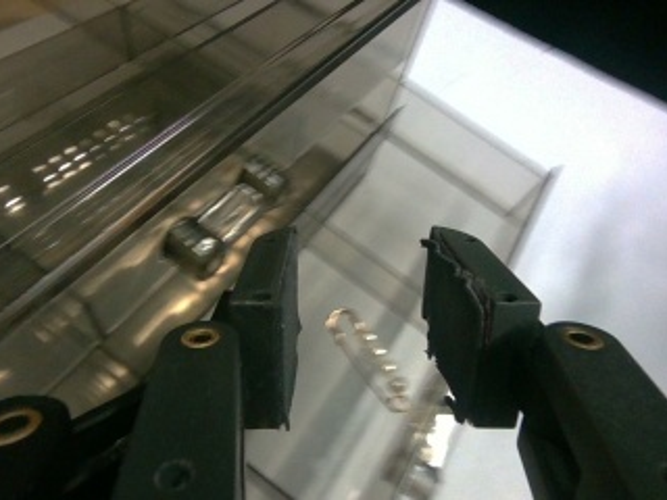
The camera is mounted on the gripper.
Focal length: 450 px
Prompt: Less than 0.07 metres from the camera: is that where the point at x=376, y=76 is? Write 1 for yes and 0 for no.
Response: 0

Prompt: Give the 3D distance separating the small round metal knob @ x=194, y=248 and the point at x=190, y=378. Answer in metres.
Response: 0.039

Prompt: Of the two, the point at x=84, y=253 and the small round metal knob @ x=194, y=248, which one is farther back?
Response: small round metal knob @ x=194, y=248

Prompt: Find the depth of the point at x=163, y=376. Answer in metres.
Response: 0.062

